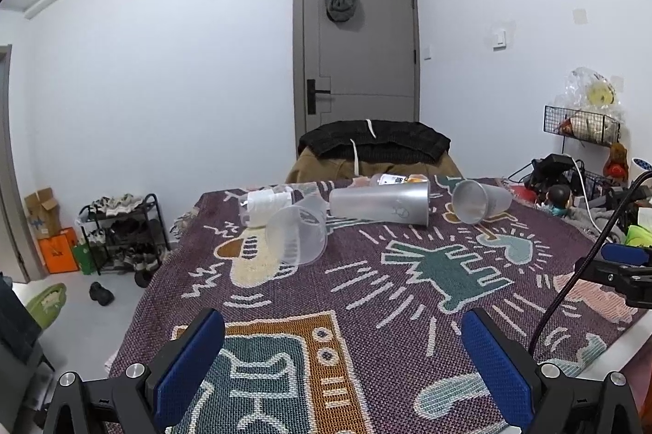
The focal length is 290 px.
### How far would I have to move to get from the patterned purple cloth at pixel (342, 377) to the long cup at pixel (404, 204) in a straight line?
~33.1 cm

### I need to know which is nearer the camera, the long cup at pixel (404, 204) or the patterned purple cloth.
The patterned purple cloth

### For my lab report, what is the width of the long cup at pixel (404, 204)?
~6.5 cm

